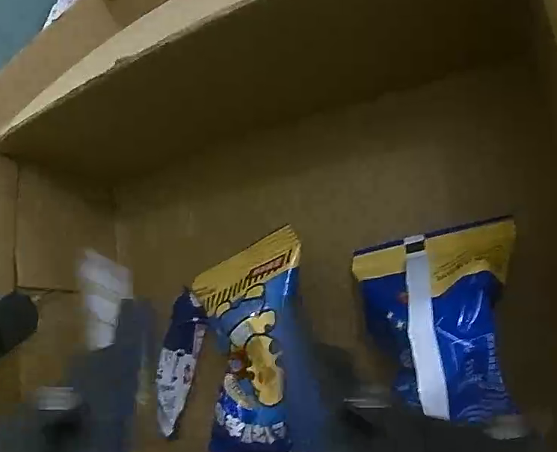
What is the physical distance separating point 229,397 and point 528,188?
17.0 cm

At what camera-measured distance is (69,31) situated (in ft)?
0.972

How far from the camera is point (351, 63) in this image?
0.608 feet

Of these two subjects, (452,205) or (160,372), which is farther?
(160,372)

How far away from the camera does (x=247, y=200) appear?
25.5cm

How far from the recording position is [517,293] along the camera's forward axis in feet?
0.587

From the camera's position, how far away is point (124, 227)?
0.301 meters

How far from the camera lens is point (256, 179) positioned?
253 mm

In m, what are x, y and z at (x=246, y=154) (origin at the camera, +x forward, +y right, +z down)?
(0.258, -0.018, -0.040)

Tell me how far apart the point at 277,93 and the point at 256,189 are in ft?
0.205

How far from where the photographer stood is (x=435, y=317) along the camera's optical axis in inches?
6.30

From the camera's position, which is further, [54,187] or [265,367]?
[54,187]

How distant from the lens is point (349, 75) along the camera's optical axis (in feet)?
0.643

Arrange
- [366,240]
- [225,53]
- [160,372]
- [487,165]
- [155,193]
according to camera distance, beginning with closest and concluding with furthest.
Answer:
[225,53]
[487,165]
[366,240]
[160,372]
[155,193]

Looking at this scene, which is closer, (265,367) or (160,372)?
(265,367)

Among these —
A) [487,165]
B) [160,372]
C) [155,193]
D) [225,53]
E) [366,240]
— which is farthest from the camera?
[155,193]

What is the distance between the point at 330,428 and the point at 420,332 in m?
0.095

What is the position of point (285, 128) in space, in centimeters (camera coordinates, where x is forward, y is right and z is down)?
(24.5, 0.4, -5.2)

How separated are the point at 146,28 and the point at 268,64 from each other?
0.060 meters

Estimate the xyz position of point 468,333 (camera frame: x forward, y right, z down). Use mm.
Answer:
(153, 69, 39)

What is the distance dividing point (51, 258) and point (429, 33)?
23.8 centimetres

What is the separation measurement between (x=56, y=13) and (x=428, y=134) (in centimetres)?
62.9

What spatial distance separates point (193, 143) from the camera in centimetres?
25.5
